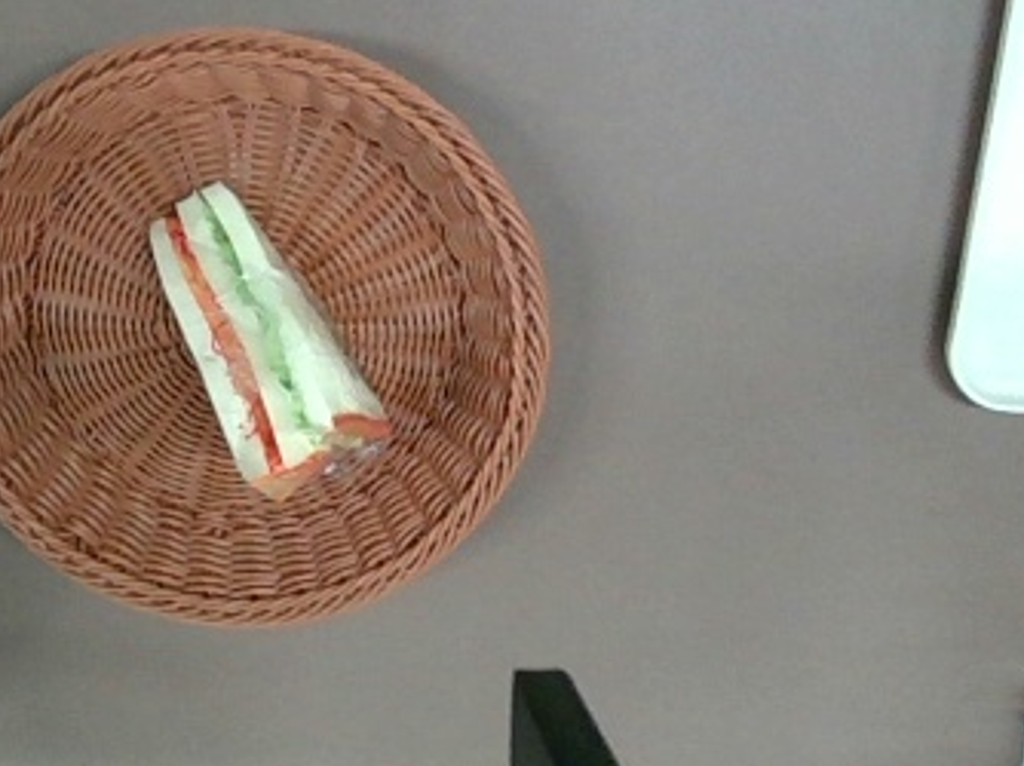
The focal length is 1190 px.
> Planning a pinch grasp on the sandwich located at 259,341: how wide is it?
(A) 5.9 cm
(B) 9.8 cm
(A)
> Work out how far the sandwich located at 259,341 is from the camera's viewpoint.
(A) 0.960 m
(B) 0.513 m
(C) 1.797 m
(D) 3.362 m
(B)
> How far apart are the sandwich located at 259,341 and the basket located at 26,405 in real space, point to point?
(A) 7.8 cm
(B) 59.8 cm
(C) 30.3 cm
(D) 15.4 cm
(D)
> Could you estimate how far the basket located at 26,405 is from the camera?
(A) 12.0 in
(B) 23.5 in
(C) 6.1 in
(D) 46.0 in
(B)
